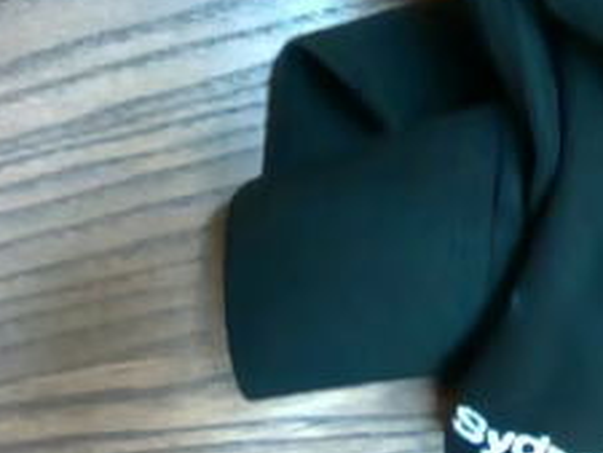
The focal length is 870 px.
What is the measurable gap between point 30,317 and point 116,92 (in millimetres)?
56

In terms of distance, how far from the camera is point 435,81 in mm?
198

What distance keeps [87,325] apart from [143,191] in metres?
0.034

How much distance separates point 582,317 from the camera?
16.0 cm

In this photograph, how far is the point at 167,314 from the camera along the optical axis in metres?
0.216

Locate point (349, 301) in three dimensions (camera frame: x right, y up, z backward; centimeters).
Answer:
(1.0, -1.6, -18.1)

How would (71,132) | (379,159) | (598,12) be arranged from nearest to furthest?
1. (598,12)
2. (379,159)
3. (71,132)

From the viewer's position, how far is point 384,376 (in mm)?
193

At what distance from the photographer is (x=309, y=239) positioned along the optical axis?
18.0cm

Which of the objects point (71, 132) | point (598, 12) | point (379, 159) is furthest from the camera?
point (71, 132)

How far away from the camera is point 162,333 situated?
0.709 ft

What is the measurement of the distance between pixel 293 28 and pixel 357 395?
92mm

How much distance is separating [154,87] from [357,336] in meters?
0.079

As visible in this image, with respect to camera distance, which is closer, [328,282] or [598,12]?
[598,12]

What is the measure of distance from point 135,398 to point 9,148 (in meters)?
0.065

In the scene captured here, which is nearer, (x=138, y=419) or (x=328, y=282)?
(x=328, y=282)

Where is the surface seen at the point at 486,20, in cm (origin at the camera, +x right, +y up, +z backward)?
(3.5, 3.9, -16.0)

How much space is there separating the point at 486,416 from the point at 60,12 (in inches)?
5.30

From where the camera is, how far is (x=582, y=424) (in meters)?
0.170

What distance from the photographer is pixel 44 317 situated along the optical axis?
0.706 ft

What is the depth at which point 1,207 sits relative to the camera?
215mm

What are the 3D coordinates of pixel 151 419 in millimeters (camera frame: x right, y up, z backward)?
(-35, -46, -216)

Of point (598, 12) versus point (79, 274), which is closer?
point (598, 12)
